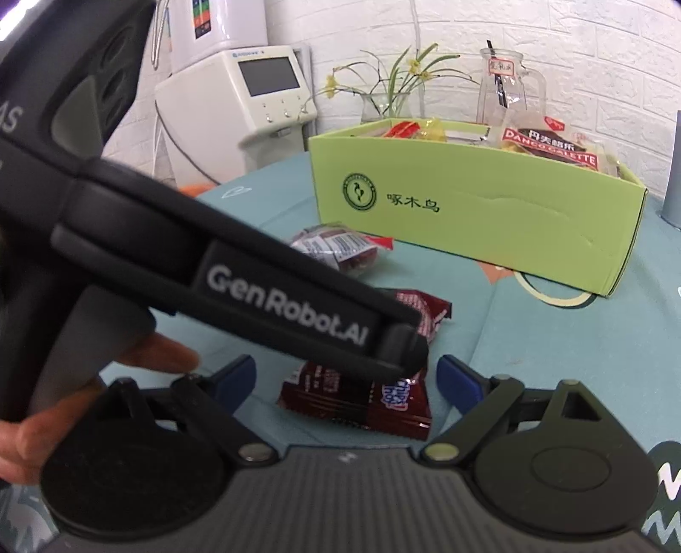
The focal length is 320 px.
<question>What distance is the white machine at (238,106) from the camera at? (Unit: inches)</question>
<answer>Approx. 22.7 inches.</answer>
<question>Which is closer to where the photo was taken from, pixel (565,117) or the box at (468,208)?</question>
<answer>The box at (468,208).</answer>
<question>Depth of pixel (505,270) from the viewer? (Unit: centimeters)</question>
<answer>Approx. 22.8 centimeters.</answer>
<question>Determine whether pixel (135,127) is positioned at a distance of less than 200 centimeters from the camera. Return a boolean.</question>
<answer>True</answer>
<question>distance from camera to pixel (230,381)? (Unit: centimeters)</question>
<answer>Approx. 10.3 centimeters.</answer>
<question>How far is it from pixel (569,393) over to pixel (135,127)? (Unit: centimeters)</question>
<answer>Approx. 118.1 centimeters.</answer>
